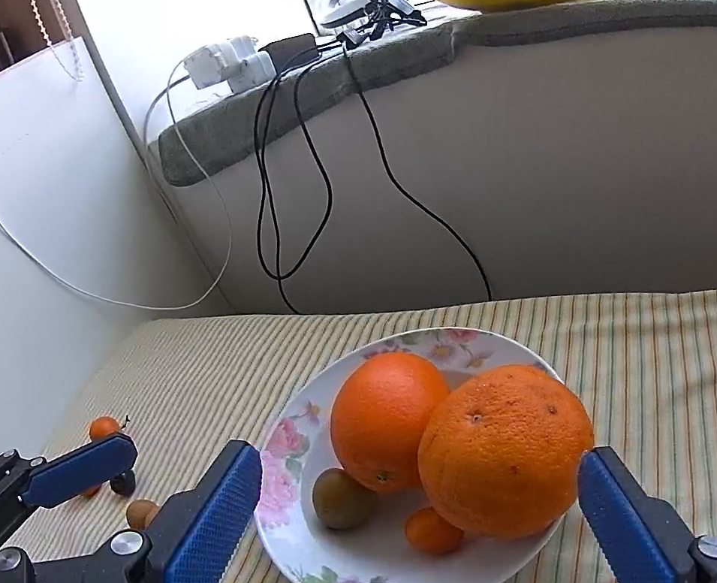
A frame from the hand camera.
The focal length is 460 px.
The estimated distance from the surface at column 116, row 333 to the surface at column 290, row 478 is 43 cm.
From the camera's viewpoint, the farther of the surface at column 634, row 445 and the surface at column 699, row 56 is the surface at column 699, row 56.
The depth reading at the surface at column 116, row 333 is 56 cm.
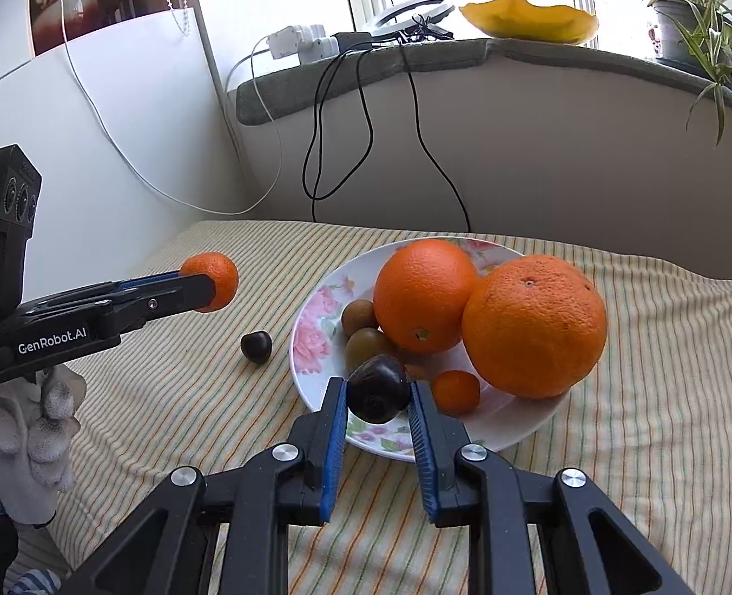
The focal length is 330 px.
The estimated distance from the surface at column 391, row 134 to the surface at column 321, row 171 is 14 cm.
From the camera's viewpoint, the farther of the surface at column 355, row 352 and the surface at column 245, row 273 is the surface at column 245, row 273.
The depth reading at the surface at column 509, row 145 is 36 cm.
